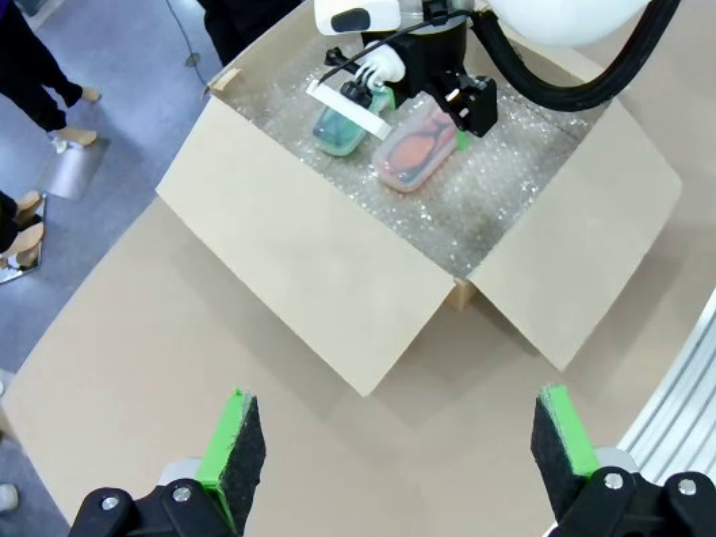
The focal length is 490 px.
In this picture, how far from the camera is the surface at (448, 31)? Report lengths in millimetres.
372

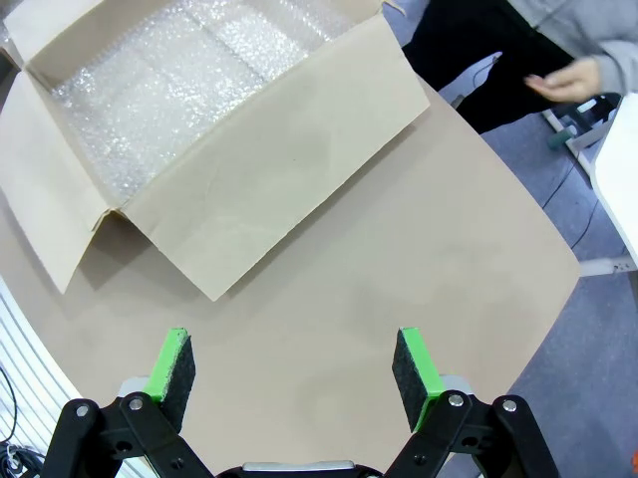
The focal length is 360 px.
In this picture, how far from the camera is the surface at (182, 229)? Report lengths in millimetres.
308

